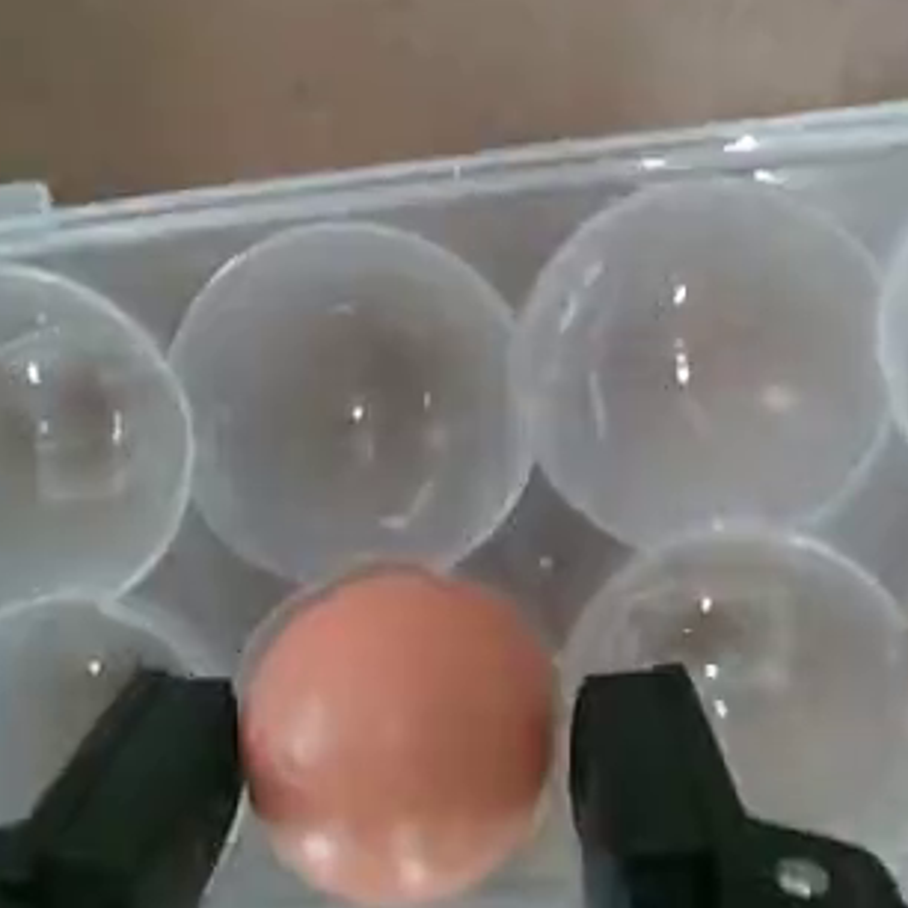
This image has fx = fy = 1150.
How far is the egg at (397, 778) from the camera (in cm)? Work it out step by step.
Real span ≈ 3.7 cm
Opposite edges: (397, 565), (397, 906)
Span in pixels = 906 − 565 = 341 px
Distance from the camera = focal length × real span / span in pixels = 1150 × 3.7 / 341 = 12.5 cm
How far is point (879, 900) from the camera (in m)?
0.091
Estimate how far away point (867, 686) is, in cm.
16.5
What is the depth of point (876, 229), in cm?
14.9
